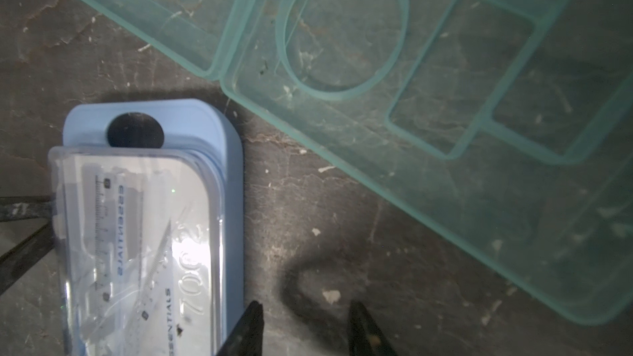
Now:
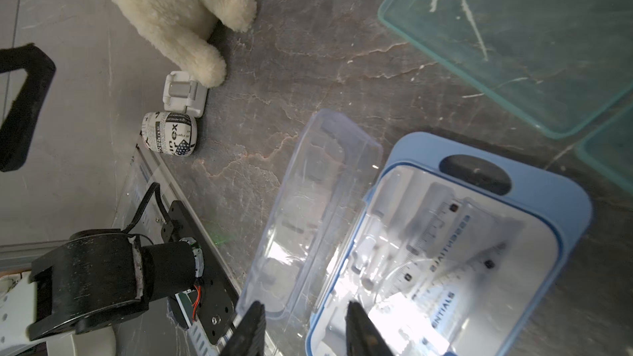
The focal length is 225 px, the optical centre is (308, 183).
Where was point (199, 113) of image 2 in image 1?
out of view
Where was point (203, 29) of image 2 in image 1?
out of view
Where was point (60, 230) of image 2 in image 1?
out of view
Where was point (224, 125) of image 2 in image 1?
out of view
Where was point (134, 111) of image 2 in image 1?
out of view
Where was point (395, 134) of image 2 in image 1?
hidden
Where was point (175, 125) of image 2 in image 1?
out of view
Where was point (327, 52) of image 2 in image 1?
out of view
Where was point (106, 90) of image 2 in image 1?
out of view
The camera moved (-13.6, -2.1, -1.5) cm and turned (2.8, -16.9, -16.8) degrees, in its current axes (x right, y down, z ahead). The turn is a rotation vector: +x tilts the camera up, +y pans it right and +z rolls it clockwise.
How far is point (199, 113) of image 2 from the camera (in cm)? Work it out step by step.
In image 1: out of view, so can't triangulate
Depth ≈ 32.9 cm
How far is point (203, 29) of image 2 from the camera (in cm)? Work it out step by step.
In image 1: out of view, so can't triangulate
Depth ≈ 29.1 cm
